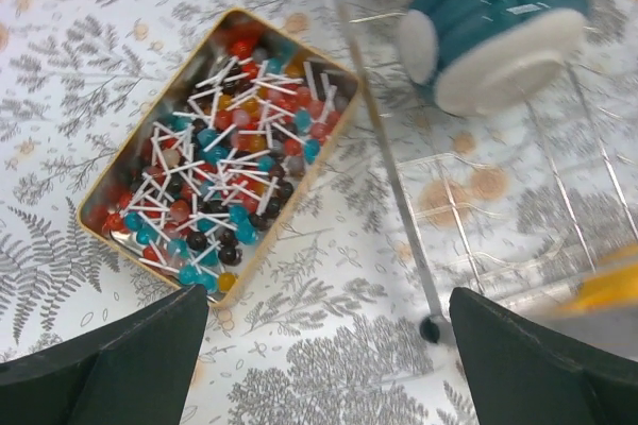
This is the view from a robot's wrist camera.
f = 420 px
Question: Is the gold tray @ 100,203 leftward or rightward of the gripper? Reply in plain English.
Answer: Left, judging by the image.

Question: Along the gripper's pointing direction, would the gold tray @ 100,203 lie beyond a 20 cm advance?
Answer: no

